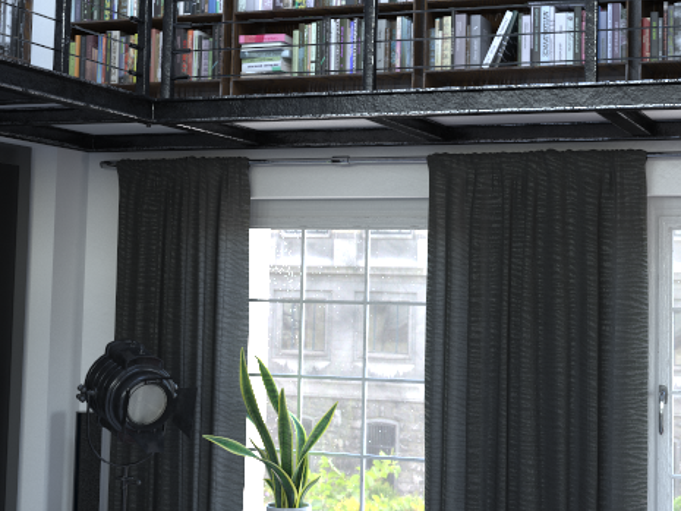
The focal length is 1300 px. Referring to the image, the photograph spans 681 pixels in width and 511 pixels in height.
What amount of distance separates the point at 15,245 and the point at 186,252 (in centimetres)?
78

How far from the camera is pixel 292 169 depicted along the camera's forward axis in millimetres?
5893

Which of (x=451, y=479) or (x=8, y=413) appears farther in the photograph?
(x=8, y=413)

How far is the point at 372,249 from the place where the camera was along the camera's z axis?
5.88 m

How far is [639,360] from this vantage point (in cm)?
516

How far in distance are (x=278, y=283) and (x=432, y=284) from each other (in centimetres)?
87

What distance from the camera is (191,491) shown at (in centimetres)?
592

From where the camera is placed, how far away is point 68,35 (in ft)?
15.0

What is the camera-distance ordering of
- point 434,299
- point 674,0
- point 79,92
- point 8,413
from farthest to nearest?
point 8,413 > point 434,299 > point 674,0 > point 79,92

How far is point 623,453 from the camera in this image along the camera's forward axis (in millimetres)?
5132

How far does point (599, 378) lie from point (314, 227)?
153 cm

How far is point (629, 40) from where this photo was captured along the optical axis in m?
5.02

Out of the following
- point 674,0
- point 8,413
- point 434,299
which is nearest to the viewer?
point 674,0

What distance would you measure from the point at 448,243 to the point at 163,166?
1445mm

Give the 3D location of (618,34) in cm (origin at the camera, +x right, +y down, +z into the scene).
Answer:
(110, -87, 504)

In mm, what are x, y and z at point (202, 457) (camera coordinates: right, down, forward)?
(-603, 891, 5855)

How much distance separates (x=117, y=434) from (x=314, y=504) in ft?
3.60

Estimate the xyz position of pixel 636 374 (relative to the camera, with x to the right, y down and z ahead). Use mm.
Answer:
(1186, 476, 5156)

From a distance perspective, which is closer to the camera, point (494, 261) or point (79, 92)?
point (79, 92)

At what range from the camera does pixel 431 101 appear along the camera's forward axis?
4651mm

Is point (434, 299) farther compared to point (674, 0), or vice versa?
point (434, 299)

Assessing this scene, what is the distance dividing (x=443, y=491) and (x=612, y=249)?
123 centimetres

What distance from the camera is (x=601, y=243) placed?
206 inches
